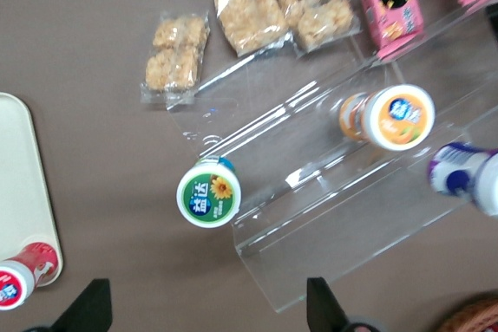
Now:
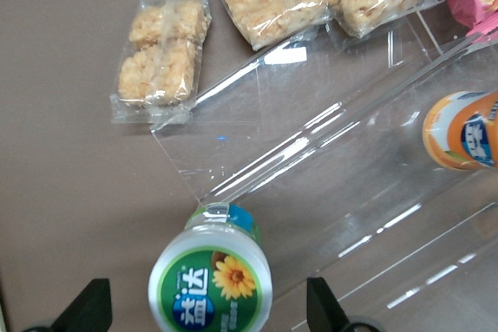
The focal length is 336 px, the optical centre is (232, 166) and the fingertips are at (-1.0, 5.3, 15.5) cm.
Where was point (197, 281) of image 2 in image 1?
[202, 189]
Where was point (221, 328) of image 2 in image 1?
[214, 214]
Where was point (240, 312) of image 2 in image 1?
[224, 206]
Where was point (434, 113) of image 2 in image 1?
[345, 105]
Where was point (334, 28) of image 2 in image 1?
[295, 41]
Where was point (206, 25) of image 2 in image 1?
[206, 35]
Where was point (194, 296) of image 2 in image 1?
[200, 197]
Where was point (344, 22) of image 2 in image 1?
[299, 40]
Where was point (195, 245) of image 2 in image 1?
[201, 171]
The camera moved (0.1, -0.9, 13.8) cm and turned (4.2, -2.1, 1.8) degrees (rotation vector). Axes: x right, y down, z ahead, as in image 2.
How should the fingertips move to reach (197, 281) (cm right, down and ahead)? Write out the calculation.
Match in image 1: (202, 189)
Lens distortion: small
With the camera's turn undone = (202, 189) rotated by (-4.2, 2.1, -1.8) degrees = (215, 215)
Shift in y = 215 - 281 = -66 px
Pixels from centre = 215 - 166 = 49 px
Depth = (focal length * move down - pixels from centre * move ahead) / shift = (336 * (-0.9) - 49 * 13.8) / (-66) = (-302.4 - 676.2) / (-66) = -978.6 / (-66) = 14.8 cm
Right of the camera = (x - centre x) * depth / focal length = (197 - 232) * 14.8 / 336 = -1.5 cm
Down from the camera = (y - centre y) * depth / focal length = (281 - 166) * 14.8 / 336 = 5.1 cm
Offset = (right, down, depth) - fingertips = (-1.5, 5.1, 14.8) - (-1.0, 5.3, 15.5) = (-0.5, -0.2, -0.7) cm
Is that point where the fingertips would close? yes
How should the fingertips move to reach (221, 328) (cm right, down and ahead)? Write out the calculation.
Match in image 1: (214, 214)
Lens distortion: small
With the camera's turn undone = (214, 214) rotated by (-4.2, 2.1, -1.8) degrees = (228, 240)
Shift in y = 240 - 328 = -88 px
Pixels from centre = 240 - 166 = 74 px
Depth = (focal length * move down - pixels from centre * move ahead) / shift = (336 * (-0.9) - 74 * 13.8) / (-88) = (-302.4 - 1021.2) / (-88) = -1323.6 / (-88) = 15.0 cm
Right of the camera = (x - centre x) * depth / focal length = (221 - 232) * 15.0 / 336 = -0.5 cm
Down from the camera = (y - centre y) * depth / focal length = (328 - 166) * 15.0 / 336 = 7.2 cm
Offset = (right, down, depth) - fingertips = (-0.5, 7.2, 15.0) - (-1.0, 5.3, 15.5) = (0.5, 1.9, -0.5) cm
Is that point where the fingertips would close? no
